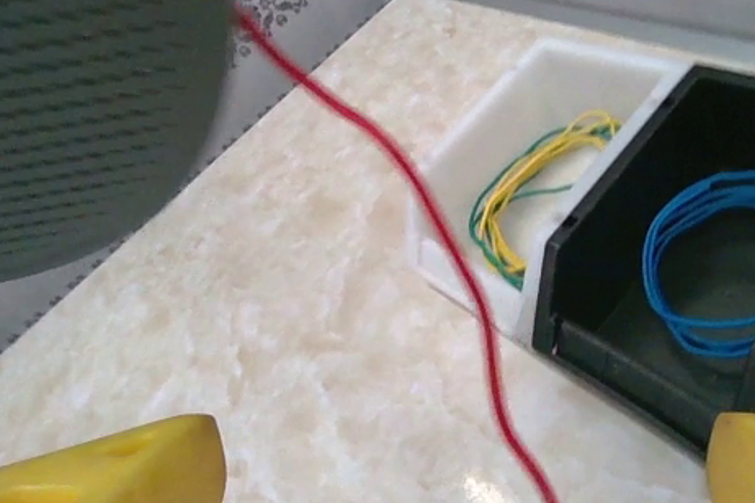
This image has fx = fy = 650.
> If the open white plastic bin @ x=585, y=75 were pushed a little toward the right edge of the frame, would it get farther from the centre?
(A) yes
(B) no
A
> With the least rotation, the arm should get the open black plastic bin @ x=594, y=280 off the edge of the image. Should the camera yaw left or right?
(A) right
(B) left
B
